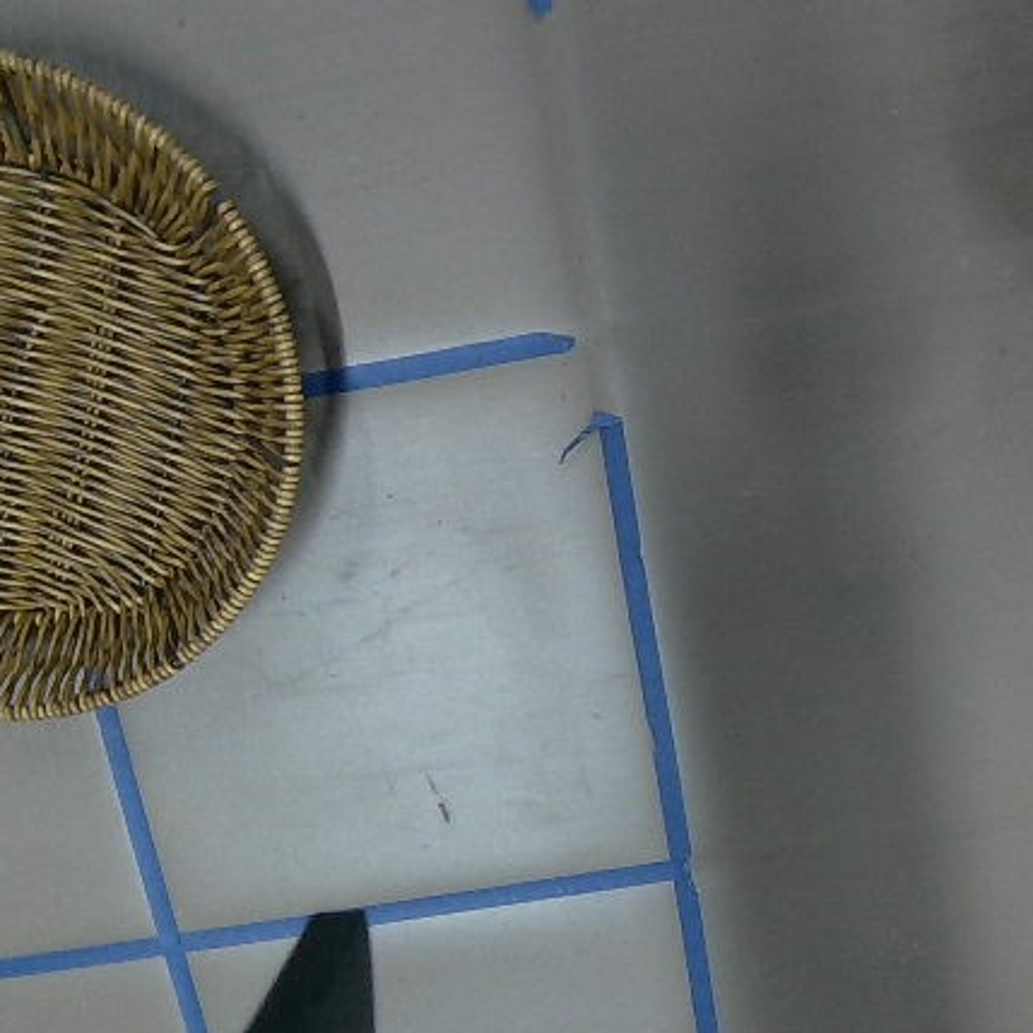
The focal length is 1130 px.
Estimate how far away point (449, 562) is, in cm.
46.6
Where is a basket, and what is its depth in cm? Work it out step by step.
Location: (42, 275)
Edge pixels: (61, 71), (61, 713)
Span in the image = 713 − 71 = 642 px
Actual span ≈ 23.7 cm
Depth = focal length × actual span / span in the image = 1130 × 23.7 / 642 = 41.7 cm
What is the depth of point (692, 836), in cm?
49.3
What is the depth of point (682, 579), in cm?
46.7
